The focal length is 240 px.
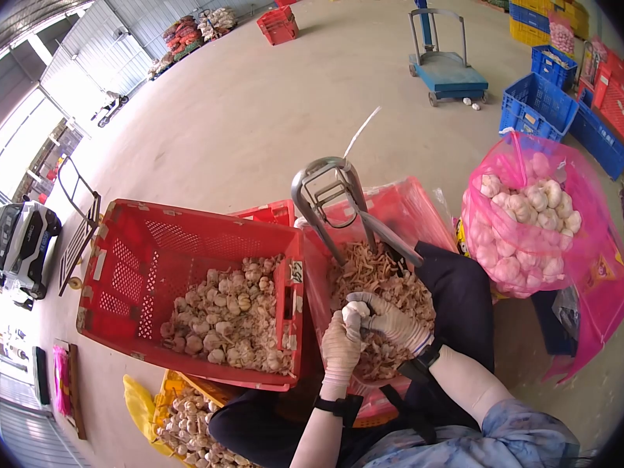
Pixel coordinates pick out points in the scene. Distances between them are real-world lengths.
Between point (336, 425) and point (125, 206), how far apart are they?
2.677ft

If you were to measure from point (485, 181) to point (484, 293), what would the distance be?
0.750 ft

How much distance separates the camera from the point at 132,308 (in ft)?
2.316

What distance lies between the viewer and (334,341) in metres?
0.410

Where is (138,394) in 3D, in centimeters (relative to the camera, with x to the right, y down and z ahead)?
(-109.0, 102.9, 96.2)

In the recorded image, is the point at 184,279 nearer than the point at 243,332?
No

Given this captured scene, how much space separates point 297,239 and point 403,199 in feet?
1.157

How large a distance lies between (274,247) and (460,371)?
64.2 cm

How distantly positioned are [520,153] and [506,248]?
19.9 cm

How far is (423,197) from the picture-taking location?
0.685 metres

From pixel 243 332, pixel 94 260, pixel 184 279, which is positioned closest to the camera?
pixel 94 260

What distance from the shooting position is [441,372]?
356 mm

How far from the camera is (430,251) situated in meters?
0.686

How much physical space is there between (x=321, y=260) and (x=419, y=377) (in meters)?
0.468

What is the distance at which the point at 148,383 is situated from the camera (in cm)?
110.1

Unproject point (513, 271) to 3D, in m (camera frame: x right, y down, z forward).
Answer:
(0.360, 0.069, 0.315)

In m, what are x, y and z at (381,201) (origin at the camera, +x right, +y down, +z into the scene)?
(0.227, -0.105, 0.756)

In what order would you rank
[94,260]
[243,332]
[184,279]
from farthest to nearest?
[184,279] → [243,332] → [94,260]

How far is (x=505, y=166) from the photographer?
0.397m

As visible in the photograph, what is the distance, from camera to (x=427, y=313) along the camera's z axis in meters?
0.718

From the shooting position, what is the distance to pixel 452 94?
4.027 ft

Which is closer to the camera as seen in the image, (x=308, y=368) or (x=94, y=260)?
(x=94, y=260)

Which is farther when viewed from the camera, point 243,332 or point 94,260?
point 243,332
